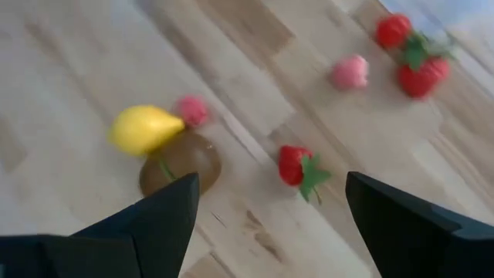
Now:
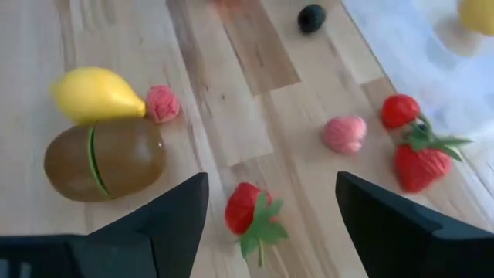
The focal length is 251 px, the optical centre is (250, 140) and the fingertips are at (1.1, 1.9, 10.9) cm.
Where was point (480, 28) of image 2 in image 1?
out of view
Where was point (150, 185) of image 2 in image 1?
[217, 177]
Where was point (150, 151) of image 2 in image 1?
[208, 156]
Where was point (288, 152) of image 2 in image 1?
[307, 105]
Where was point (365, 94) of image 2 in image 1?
[357, 24]
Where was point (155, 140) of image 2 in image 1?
[205, 145]
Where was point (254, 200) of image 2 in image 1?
[299, 160]
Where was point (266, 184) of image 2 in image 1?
[299, 138]
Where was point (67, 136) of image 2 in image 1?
[147, 172]
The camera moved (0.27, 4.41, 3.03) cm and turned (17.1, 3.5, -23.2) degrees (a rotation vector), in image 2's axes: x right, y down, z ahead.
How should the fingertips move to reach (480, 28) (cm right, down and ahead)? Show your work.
Same point in image 1: out of view, so can't triangulate
Estimated depth ≈ 21.9 cm
Right of the camera ≈ 20.2 cm
Down from the camera ≈ -9.9 cm
Offset = (right, down, depth) − fingertips = (20.2, -9.9, 21.9) − (1.1, 1.9, 10.9) = (19.1, -11.8, 11.0) cm
Would closing now pinch that exact spot? no
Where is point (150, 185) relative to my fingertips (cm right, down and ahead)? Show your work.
Same point in image 1: (217, 177)
Lens distortion: small
Corrected for the turn = (217, 177) rotated by (-17.1, -3.5, 23.2) degrees = (169, 237)
Shift in y = 237 − 185 = 52 px
Pixels from centre = 237 − 140 = 97 px
Depth = (focal length × move down − pixels from centre × move ahead) / shift = (251 × 4.41 − 97 × 3.03) / 52 = (1106.91 − 293.91) / 52 = 813 / 52 = 15.6 cm
Right of the camera = (x − centre x) × depth / focal length = (150 − 250) × 15.6 / 251 = -6.2 cm
Down from the camera = (y − centre y) × depth / focal length = (185 − 140) × 15.6 / 251 = 2.8 cm
Offset = (right, down, depth) − fingertips = (-6.2, 2.8, 15.6) − (1.1, 1.9, 10.9) = (-7.3, 0.9, 4.7) cm
Would closing now pinch that exact spot? no
